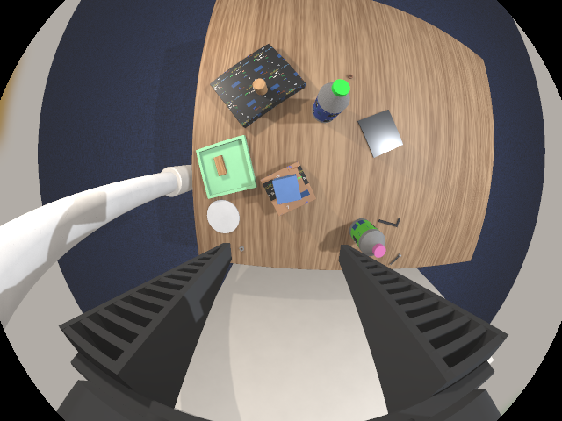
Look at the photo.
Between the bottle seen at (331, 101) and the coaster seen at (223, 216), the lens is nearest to the bottle.
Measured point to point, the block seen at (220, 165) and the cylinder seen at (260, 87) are 22.2 cm apart.
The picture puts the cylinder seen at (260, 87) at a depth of 35.3 cm.
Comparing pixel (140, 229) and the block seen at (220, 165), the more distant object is pixel (140, 229).
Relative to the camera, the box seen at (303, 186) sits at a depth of 44.1 cm.
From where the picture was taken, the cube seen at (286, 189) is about 39.2 cm away.
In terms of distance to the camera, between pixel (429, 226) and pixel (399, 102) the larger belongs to pixel (429, 226).
